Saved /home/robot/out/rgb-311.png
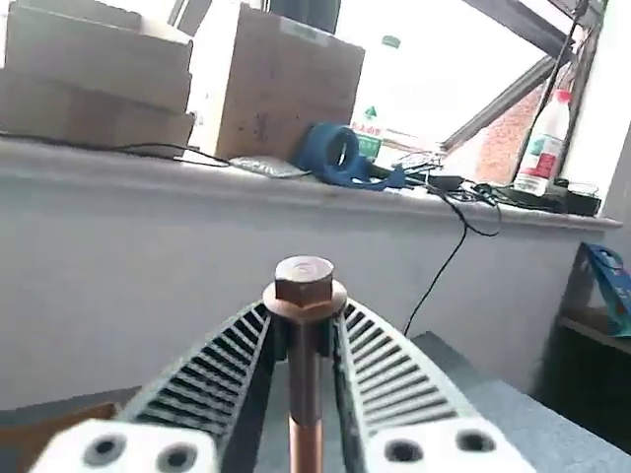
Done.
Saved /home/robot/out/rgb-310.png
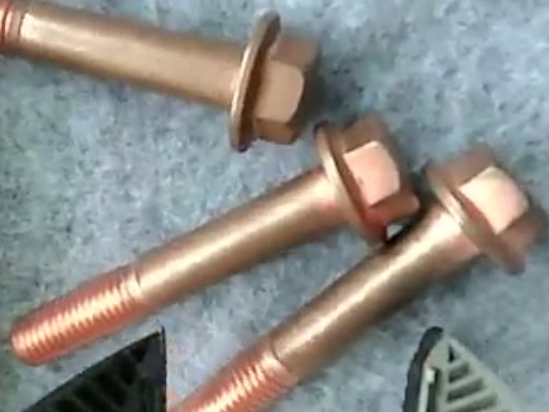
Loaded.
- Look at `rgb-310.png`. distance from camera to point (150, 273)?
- About 11.8 cm
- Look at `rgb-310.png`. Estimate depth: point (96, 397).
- About 10.6 cm
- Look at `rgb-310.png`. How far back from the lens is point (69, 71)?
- About 11.7 cm
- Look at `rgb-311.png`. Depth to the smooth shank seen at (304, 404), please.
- About 13.2 cm
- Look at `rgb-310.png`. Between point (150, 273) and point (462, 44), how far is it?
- About 5.7 cm
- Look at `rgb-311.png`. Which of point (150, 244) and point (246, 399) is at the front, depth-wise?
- Point (246, 399)
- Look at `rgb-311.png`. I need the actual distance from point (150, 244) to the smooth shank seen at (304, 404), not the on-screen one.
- About 36.8 cm
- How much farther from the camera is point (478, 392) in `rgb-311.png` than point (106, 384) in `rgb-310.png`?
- 58.2 cm
